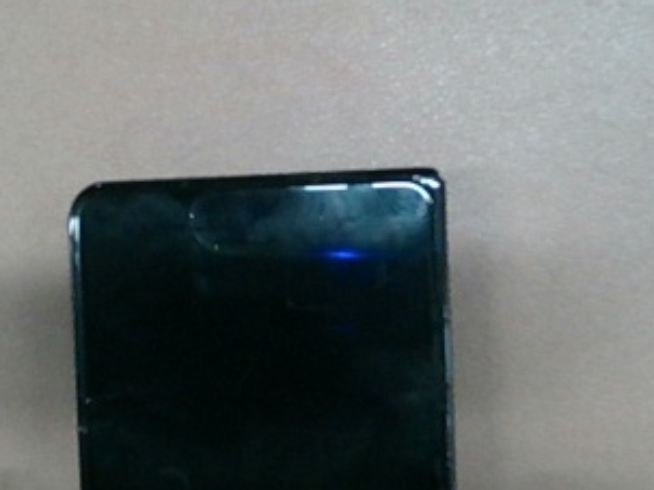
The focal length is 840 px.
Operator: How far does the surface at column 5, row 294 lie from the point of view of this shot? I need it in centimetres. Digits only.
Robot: 17
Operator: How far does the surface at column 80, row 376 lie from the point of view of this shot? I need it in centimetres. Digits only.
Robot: 15
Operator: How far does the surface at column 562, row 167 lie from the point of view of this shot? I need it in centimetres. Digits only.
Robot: 16
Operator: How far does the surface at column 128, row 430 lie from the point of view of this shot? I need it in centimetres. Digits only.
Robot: 15
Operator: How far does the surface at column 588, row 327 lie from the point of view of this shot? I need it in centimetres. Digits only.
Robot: 16
